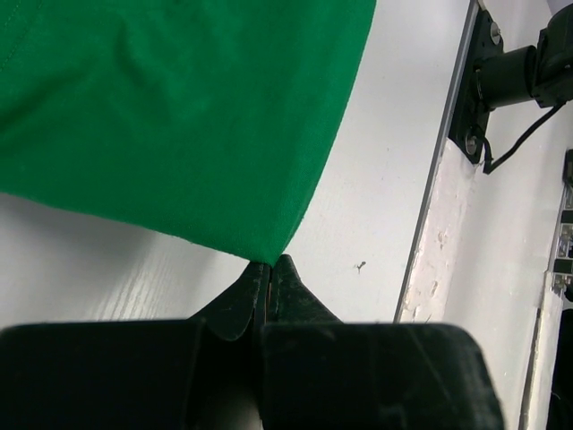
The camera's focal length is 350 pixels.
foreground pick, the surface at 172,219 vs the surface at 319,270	the surface at 172,219
